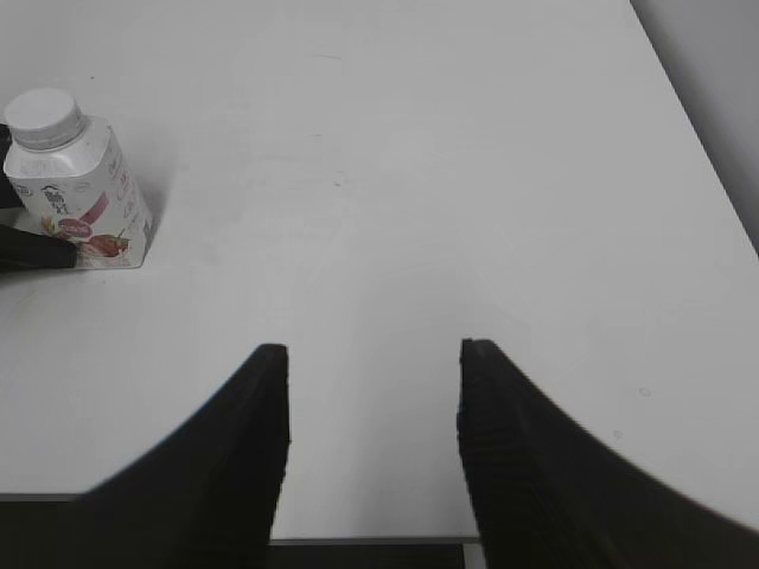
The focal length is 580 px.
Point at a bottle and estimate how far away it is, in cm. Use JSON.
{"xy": [74, 190], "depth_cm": 35.2}
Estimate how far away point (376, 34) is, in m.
0.601
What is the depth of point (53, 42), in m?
0.587
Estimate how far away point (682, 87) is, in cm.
58.4
